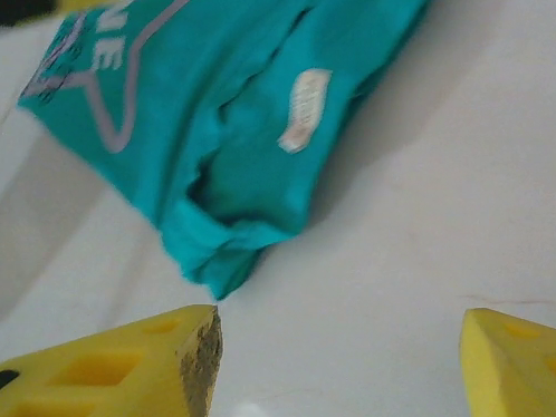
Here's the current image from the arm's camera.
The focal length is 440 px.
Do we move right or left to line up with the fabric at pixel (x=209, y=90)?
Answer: left
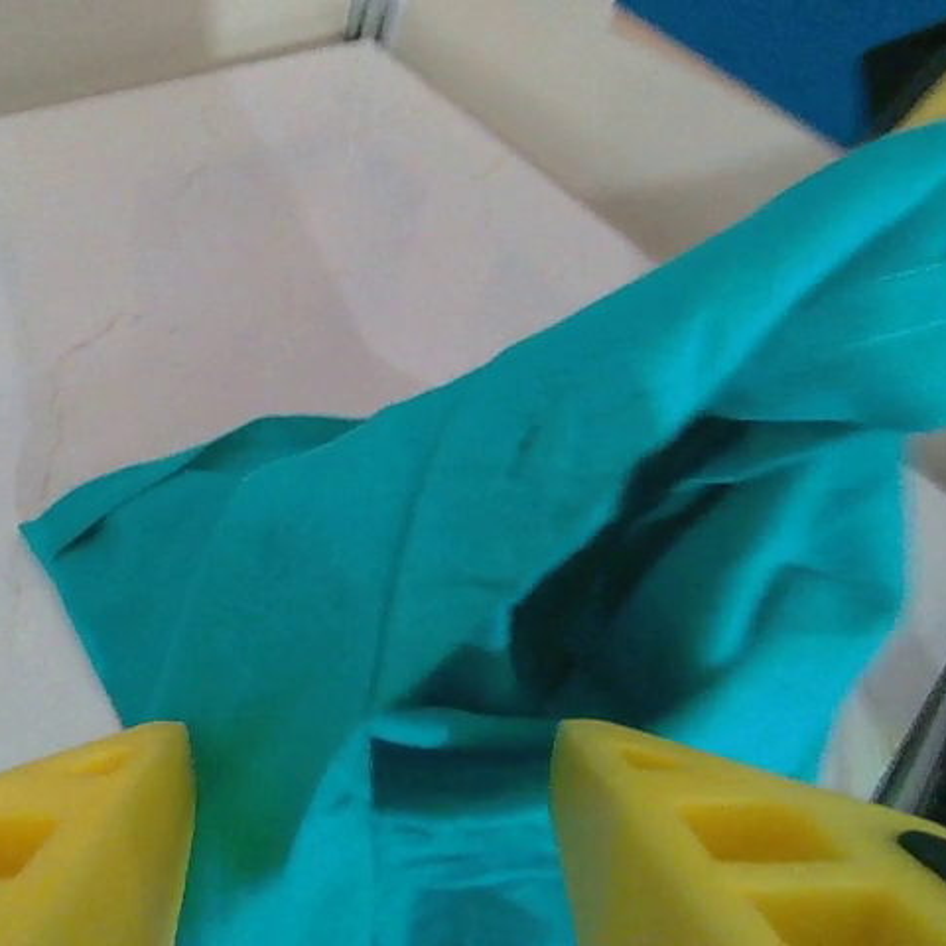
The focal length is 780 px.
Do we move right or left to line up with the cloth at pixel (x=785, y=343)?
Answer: right
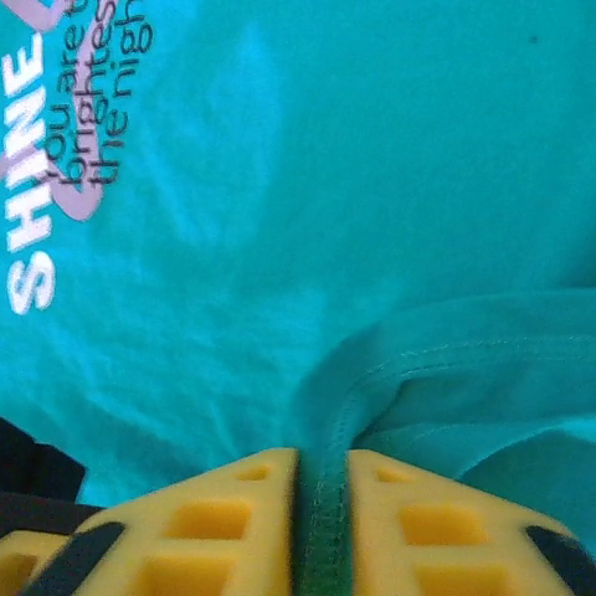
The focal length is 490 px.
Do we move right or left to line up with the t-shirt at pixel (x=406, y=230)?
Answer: right
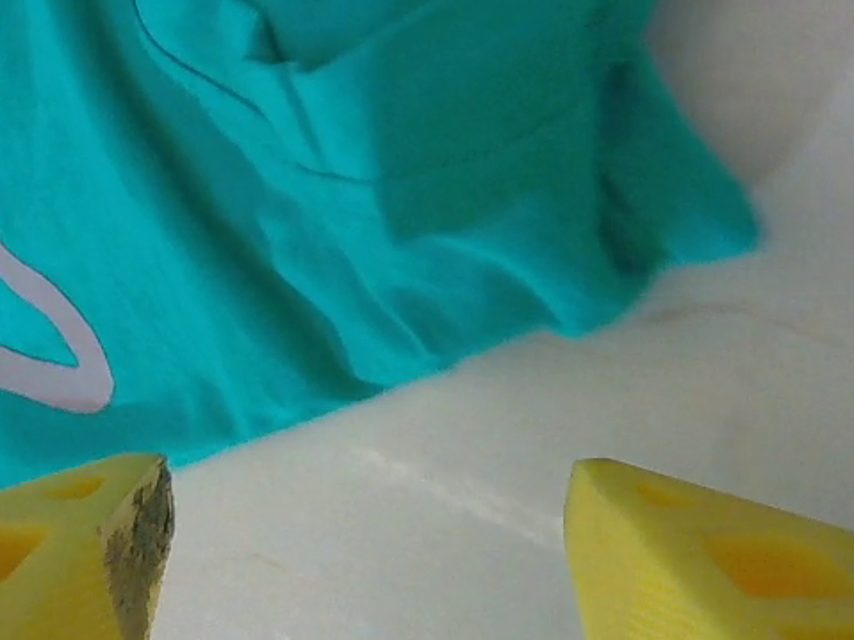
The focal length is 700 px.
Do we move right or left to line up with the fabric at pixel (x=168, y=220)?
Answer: left
